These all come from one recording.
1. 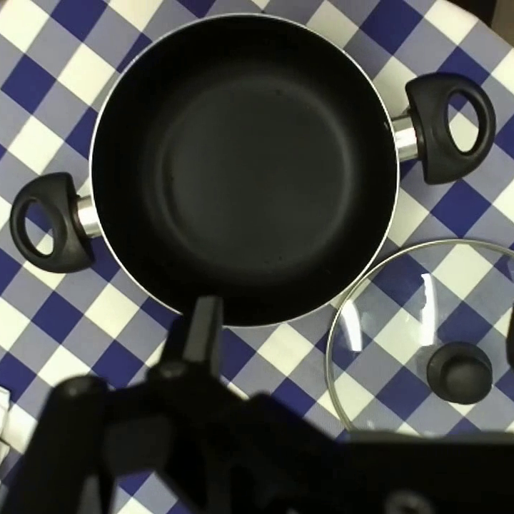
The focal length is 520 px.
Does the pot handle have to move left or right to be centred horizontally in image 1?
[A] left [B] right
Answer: B
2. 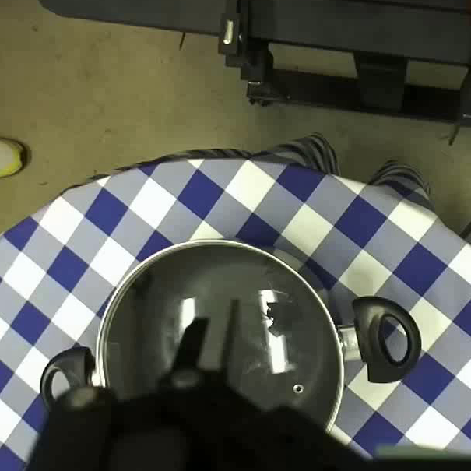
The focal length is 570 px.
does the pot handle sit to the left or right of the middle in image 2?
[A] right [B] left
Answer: A
